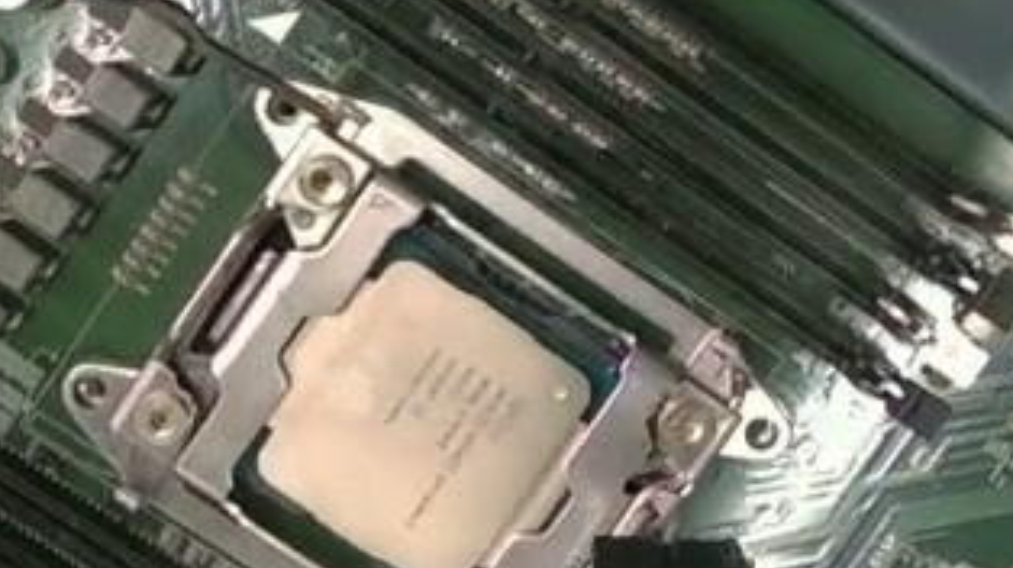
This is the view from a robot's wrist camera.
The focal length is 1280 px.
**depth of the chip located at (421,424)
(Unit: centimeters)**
20 cm

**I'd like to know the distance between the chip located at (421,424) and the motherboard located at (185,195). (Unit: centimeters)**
5 cm

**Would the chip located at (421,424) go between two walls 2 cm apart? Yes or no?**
no

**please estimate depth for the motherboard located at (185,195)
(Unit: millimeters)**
208 mm

